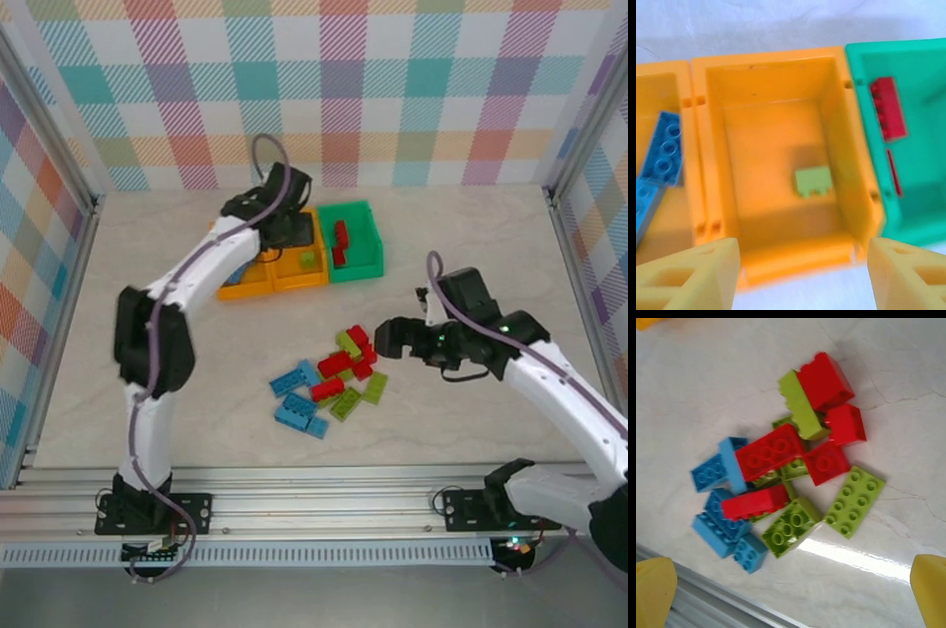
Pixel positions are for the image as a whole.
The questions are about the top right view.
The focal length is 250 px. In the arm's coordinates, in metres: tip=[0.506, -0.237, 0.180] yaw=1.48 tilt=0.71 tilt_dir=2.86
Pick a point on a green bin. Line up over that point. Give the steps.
Green bin: at (921, 45)
Going straight down, the gripper lands at: (775, 230)
Gap right in the image ≈ 0.117 m
Gap up in the image ≈ 0.155 m
Image right, in the arm's axes = (cos(yaw), sin(yaw)) = (cos(1.48), sin(1.48)) = (0.091, 0.996)
Image up, in the arm's axes = (-sin(yaw), cos(yaw)) = (-0.996, 0.091)
Move = gap right * image right + gap up * image up = 0.117 * (0.091, 0.996) + 0.155 * (-0.996, 0.091) = (-0.144, 0.131) m
New position = tip + move = (0.506, -0.237) + (-0.144, 0.131) = (0.362, -0.106) m
Distance to move = sqrt((-0.144)^2 + 0.131^2) = 0.195 m
Lined up before moving (within 0.02 m)? 0.195 >= 0.02, so no
